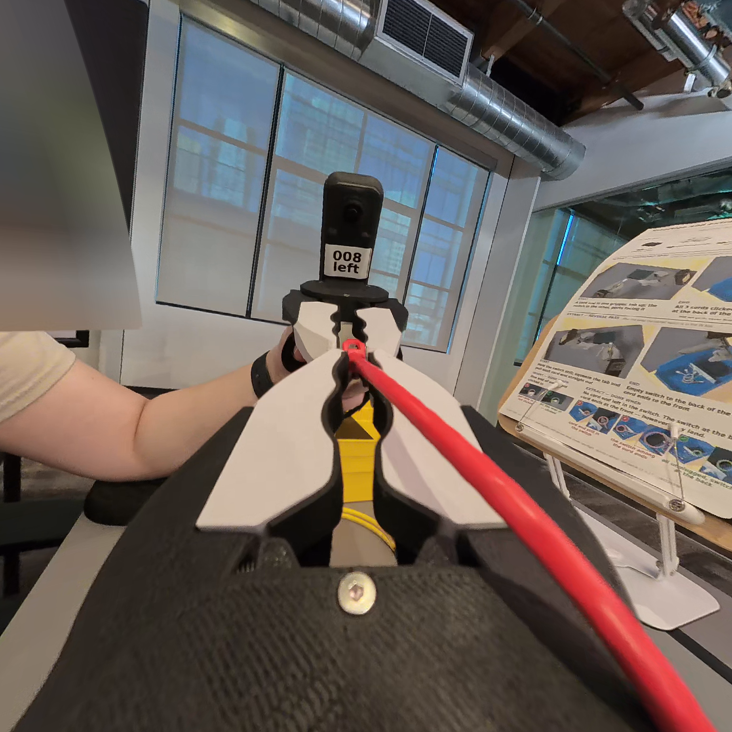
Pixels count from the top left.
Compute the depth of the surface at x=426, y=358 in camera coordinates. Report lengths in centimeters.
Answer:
366.8 centimeters
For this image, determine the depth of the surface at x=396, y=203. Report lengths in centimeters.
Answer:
321.8 centimeters
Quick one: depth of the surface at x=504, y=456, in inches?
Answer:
3.1 inches
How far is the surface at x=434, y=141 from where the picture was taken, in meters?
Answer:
3.179 meters
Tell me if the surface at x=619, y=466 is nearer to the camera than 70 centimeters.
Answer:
yes
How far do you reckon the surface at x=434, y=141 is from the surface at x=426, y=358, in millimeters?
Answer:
2167 millimeters
